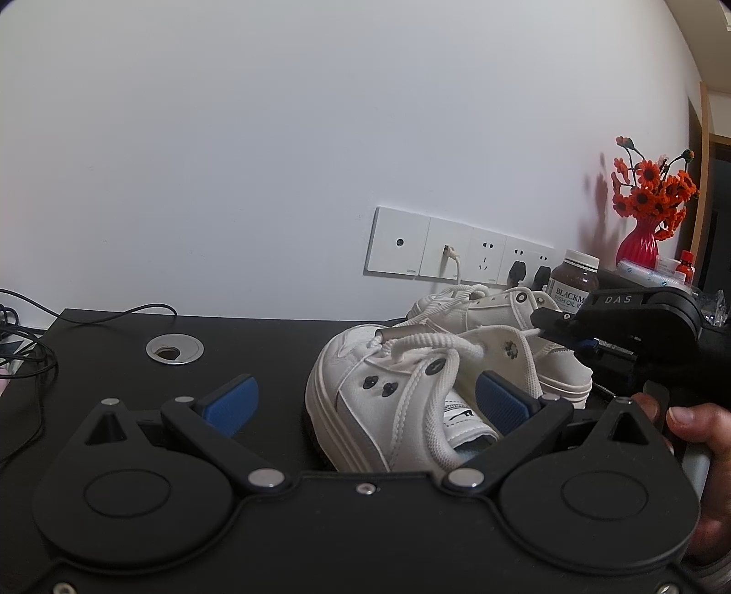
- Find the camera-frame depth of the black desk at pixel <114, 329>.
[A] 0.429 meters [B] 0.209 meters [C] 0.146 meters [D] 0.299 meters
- [D] 0.299 meters
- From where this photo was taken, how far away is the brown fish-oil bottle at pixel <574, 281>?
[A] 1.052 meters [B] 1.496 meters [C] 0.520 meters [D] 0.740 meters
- [C] 0.520 meters
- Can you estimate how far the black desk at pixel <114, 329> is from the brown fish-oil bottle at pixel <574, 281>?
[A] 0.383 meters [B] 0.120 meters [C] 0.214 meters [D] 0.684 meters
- [D] 0.684 meters
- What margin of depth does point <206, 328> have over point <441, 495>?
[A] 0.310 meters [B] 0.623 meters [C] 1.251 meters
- [A] 0.310 meters
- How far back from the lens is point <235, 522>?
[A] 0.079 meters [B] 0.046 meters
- [B] 0.046 meters
